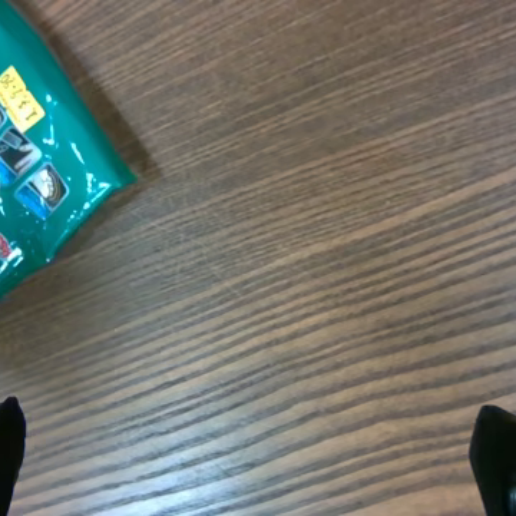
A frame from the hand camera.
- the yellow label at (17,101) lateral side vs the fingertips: left
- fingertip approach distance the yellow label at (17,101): 10.6 cm
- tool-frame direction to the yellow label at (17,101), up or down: up
